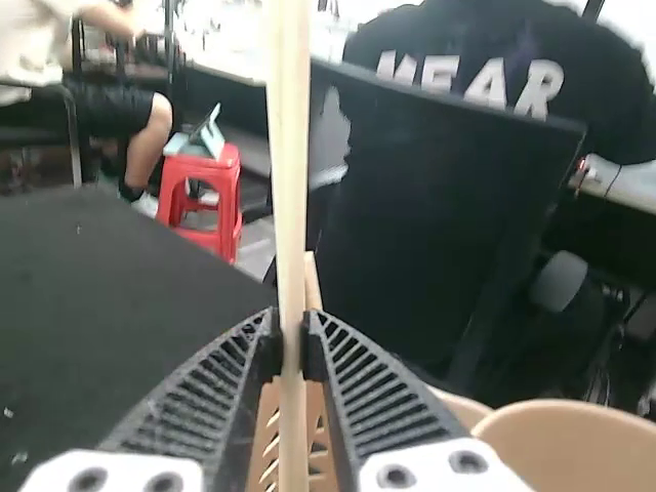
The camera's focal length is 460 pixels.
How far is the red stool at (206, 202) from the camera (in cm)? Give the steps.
Real size ≈ 21.1 cm
Edges: (159, 202), (238, 202)
Size in pixels = 238 - 159 = 79 px
Distance from the camera = focal length · real size / size in pixels = 460 · 21.1 / 79 = 122.9 cm
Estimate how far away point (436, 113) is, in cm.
56.2
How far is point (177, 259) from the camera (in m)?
0.47
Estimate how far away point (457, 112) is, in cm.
54.7
